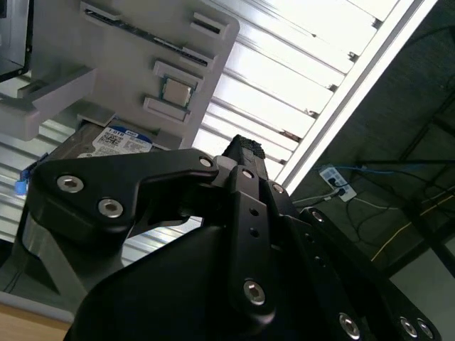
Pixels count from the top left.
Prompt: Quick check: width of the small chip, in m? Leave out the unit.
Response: 0.035

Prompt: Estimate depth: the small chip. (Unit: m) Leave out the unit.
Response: 0.343

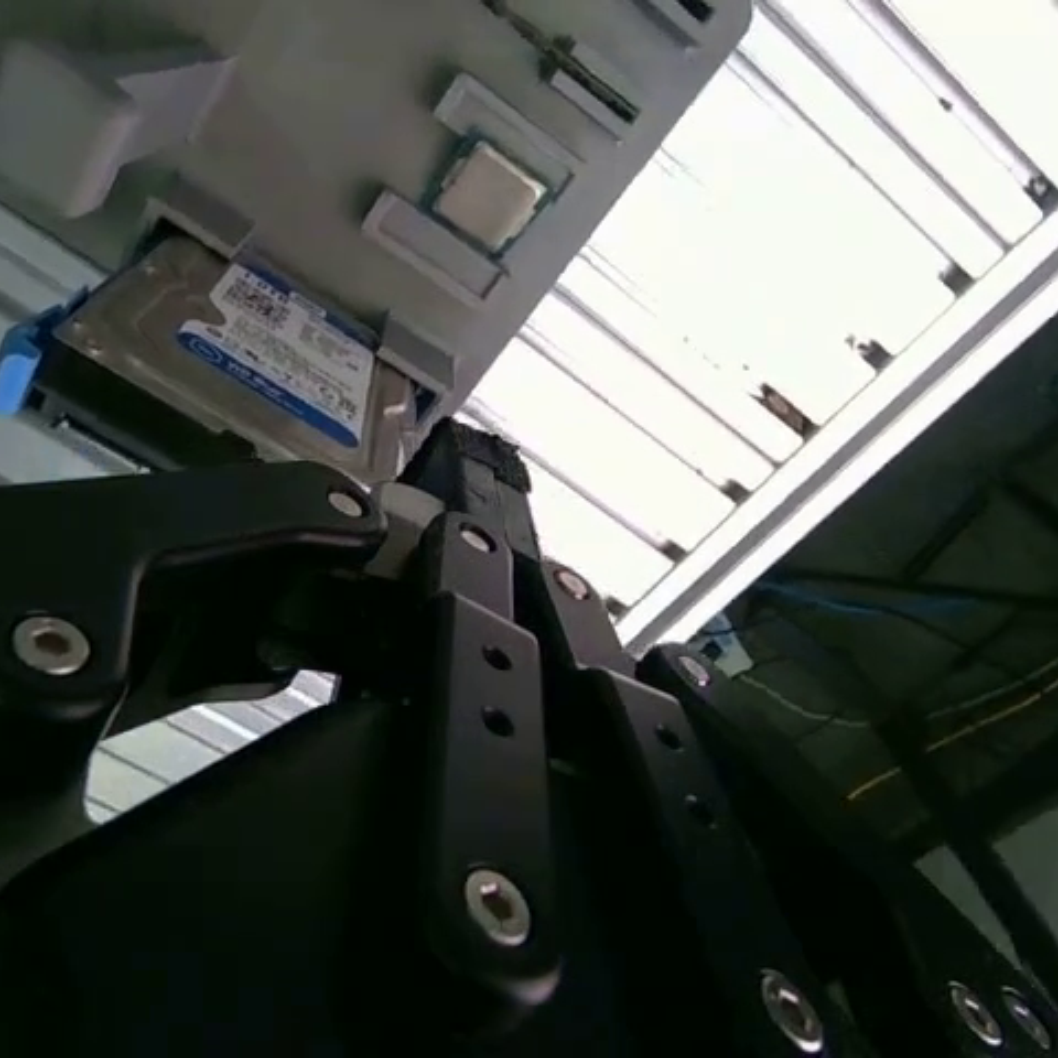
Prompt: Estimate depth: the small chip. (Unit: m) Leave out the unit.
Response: 0.317

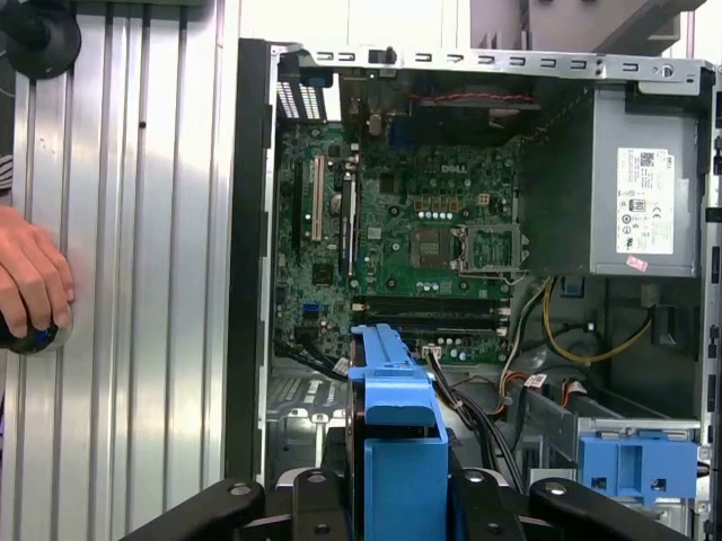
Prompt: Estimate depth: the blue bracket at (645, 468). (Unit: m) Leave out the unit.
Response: 0.312

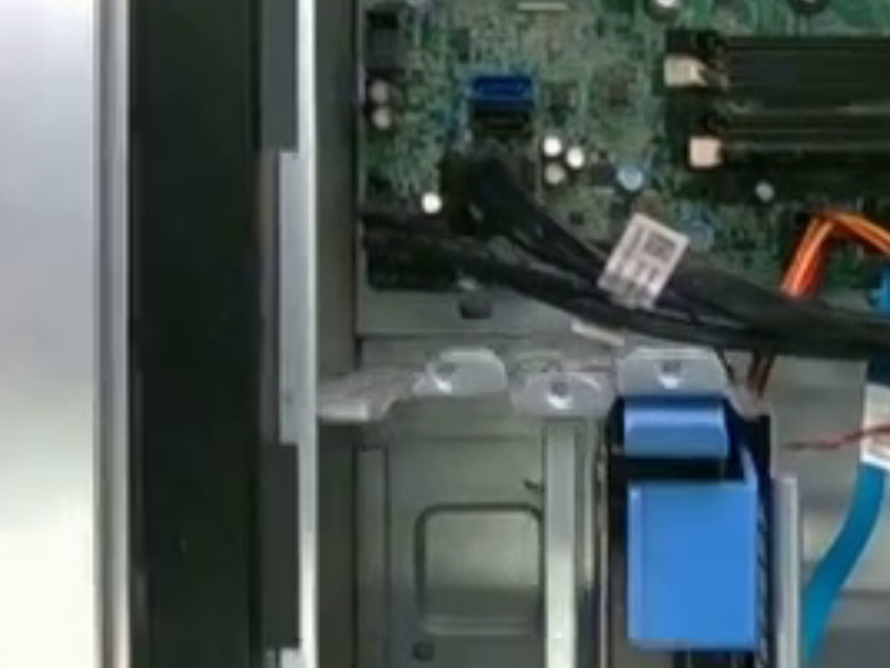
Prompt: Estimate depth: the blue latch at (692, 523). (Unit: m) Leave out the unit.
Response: 0.213

